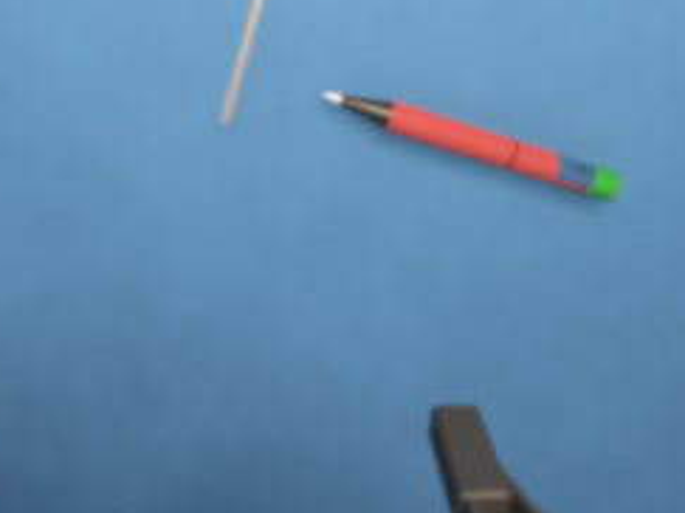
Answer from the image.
Next, the distance between the hex key at pixel column 252, row 12 and the marker at pixel column 486, row 147. Reply in plain English. Answer: The 3D distance between the hex key at pixel column 252, row 12 and the marker at pixel column 486, row 147 comes to 108 millimeters.
distance from camera to the hex key at pixel column 252, row 12? Reply in plain English. Answer: The depth at the hex key at pixel column 252, row 12 is 272 millimeters.
what is distance of the marker at pixel column 486, row 147 to the camera
Reply in plain English. Answer: The depth of the marker at pixel column 486, row 147 is 300 millimeters.
How much distance lies between the spot at pixel column 142, row 505 and the spot at pixel column 356, row 365, point to point? Reply in plain English. Answer: The actual distance between the spot at pixel column 142, row 505 and the spot at pixel column 356, row 365 is close to 151 millimeters.
At what distance from the camera does the spot at pixel column 672, row 97 appear? Reply in plain English. Answer: Along the camera's viewing axis, the spot at pixel column 672, row 97 is 308 millimeters out.
